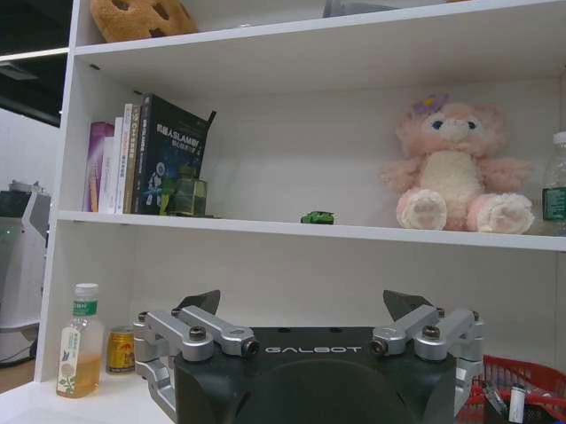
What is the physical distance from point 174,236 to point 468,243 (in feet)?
2.239

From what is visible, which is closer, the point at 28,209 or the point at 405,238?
the point at 405,238

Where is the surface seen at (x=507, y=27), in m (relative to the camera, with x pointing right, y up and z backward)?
(0.350, 0.287, -0.544)

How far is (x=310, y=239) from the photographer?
2.619ft

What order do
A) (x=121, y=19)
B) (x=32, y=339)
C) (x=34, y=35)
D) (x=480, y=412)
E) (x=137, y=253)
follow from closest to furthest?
(x=480, y=412), (x=121, y=19), (x=137, y=253), (x=32, y=339), (x=34, y=35)

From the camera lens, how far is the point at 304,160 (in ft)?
2.691

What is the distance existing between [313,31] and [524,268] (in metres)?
0.595

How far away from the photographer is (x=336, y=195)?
792 mm

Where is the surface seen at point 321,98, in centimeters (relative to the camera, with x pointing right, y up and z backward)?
(9.0, 26.5, -82.0)

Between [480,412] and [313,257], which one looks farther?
[313,257]

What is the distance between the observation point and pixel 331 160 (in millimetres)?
802

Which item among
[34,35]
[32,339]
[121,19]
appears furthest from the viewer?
[34,35]

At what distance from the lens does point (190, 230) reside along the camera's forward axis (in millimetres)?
890

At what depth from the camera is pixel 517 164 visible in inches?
23.08

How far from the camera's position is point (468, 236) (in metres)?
0.490

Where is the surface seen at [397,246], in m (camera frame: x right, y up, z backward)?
(0.245, -0.073, -0.743)

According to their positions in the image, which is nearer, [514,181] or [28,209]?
[514,181]

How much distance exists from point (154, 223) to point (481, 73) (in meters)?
0.695

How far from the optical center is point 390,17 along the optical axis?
0.545 m

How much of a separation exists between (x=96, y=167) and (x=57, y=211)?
12.4 cm

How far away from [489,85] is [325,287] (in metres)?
0.548

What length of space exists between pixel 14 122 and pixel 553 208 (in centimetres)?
476.1

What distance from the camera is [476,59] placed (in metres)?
0.641
